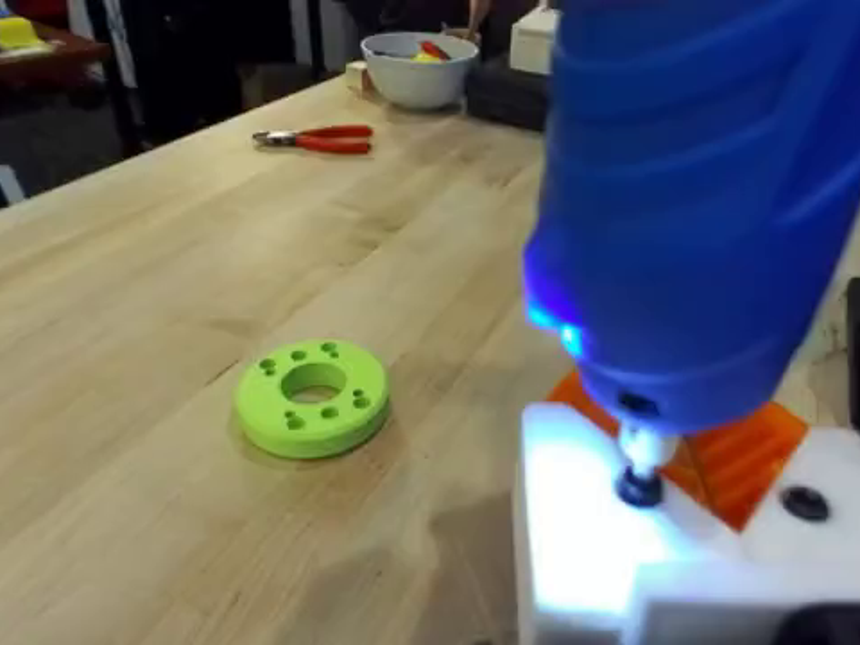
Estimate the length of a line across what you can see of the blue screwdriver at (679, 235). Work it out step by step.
True size ≈ 5.1 cm
Edges: (539, 215), (839, 258)
Size in the image = sqrt((839 - 539)^2 + (258 - 215)^2) = 303 px
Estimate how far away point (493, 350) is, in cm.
45.8
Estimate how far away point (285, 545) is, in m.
0.32
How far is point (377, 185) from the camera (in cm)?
66.5
